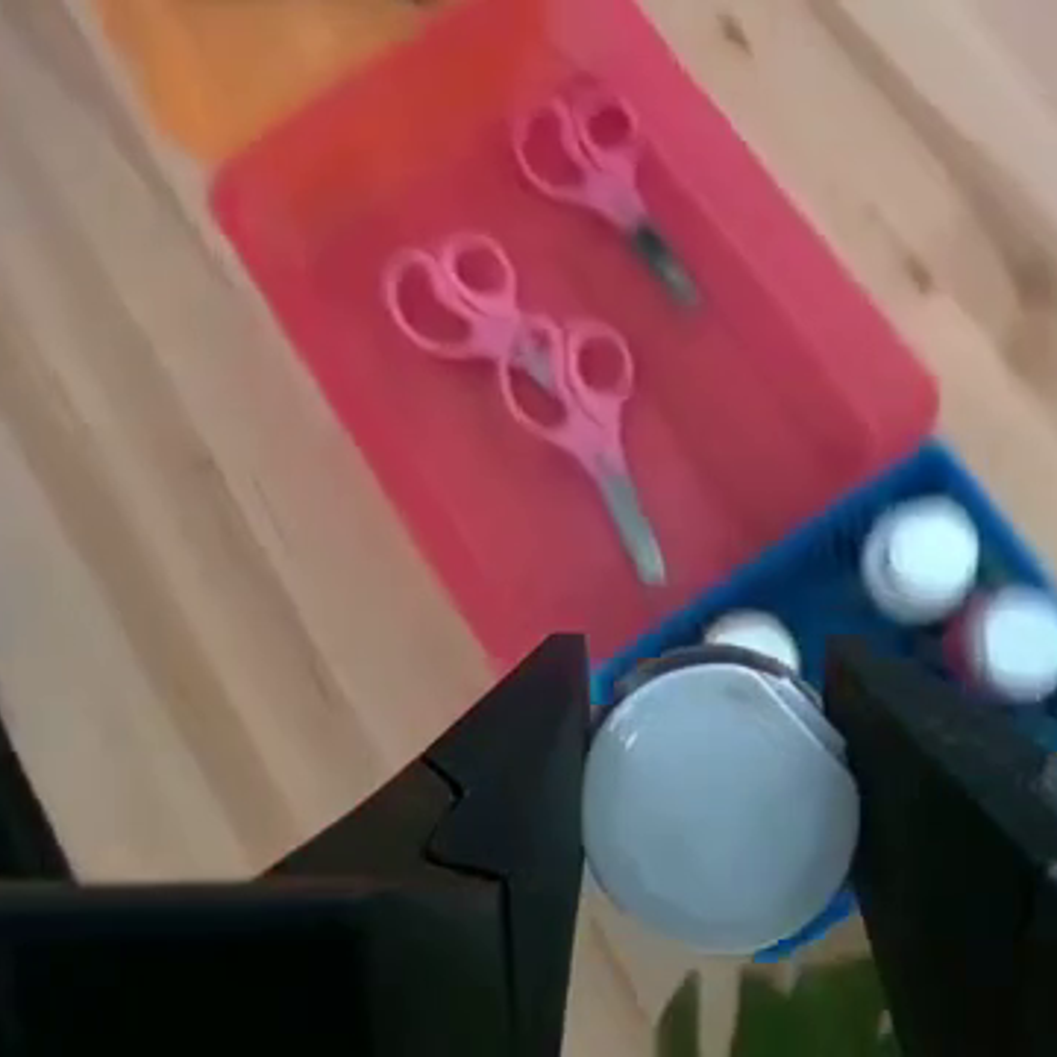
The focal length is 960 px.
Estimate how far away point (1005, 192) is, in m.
0.412
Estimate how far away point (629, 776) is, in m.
0.095
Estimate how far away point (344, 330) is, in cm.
43.2
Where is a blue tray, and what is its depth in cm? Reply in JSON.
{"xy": [797, 582], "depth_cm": 37.1}
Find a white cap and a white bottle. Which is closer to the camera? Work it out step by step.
White cap: at (717, 782), depth ≈ 9.6 cm
White bottle: at (920, 541), depth ≈ 28.5 cm
Depths: 9.6 < 28.5
Closer: white cap
